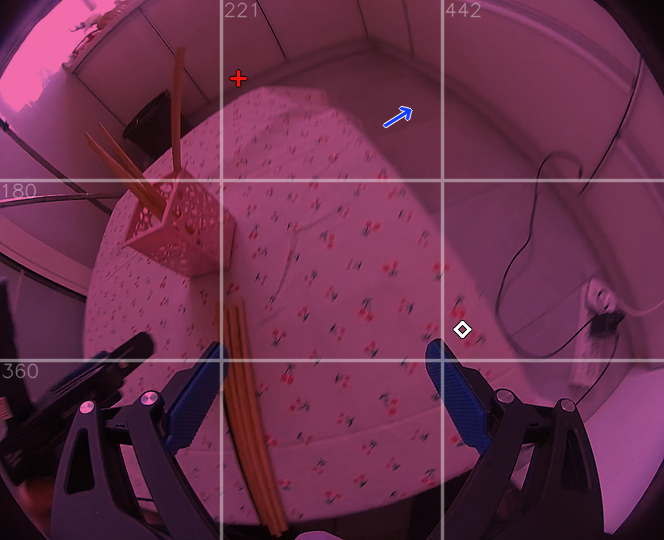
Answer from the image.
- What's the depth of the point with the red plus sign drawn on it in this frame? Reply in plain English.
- Relative to the camera, the point with the red plus sign drawn on it sits at a depth of 33.4 inches.
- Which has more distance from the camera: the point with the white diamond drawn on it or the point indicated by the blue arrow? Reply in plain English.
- In this photo, of the point indicated by the blue arrow and the point with the white diamond drawn on it, the more distant one is the point indicated by the blue arrow.
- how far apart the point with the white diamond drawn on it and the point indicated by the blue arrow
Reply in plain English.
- The estimated distance from the point indicated by the blue arrow to the point with the white diamond drawn on it is 28.7 inches.
